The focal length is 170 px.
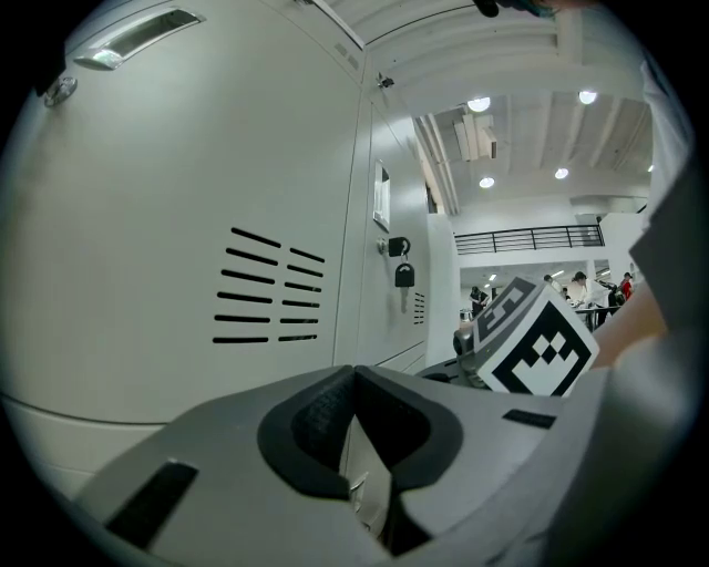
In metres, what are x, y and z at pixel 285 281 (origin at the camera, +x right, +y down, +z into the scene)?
(-0.040, 0.002, 0.096)

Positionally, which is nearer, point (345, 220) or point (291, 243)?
point (291, 243)

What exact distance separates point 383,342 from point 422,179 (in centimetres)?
48.3

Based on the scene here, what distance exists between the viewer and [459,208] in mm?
5381

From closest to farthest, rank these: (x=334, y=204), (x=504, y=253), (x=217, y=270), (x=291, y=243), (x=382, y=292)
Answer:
(x=217, y=270), (x=291, y=243), (x=334, y=204), (x=382, y=292), (x=504, y=253)

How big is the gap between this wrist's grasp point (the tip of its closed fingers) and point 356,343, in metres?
0.039

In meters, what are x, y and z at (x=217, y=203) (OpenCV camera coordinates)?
(-0.067, -0.038, 0.066)

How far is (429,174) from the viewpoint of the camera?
4058mm

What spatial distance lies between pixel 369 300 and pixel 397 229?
0.128m

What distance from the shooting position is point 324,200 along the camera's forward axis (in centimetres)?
12.4

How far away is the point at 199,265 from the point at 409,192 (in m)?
0.356

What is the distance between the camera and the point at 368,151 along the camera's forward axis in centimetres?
18.7

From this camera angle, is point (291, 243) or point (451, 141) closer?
point (291, 243)

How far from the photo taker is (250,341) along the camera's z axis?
3.09 inches

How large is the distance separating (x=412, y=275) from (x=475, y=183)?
258.03 inches

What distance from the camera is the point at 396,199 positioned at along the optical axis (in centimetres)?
24.5

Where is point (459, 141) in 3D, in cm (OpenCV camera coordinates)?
(279.5, -362.1, 318.7)

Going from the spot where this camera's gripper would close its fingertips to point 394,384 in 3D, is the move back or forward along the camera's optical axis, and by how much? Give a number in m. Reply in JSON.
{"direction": "back", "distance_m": 0.038}

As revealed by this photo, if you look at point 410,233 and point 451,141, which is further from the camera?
point 451,141

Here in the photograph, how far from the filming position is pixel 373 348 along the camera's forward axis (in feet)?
0.567

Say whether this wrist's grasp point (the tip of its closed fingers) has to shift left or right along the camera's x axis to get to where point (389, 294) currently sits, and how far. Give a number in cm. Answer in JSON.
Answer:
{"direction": "right", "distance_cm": 3.8}

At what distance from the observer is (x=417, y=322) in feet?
0.977

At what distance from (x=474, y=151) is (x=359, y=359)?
5.834 metres

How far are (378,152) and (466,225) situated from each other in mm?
6876

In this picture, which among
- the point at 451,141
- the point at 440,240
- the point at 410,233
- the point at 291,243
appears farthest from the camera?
the point at 451,141

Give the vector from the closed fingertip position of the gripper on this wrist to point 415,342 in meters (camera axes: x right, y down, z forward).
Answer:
(0.113, 0.068, 0.185)

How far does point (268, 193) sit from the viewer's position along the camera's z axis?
8.8cm
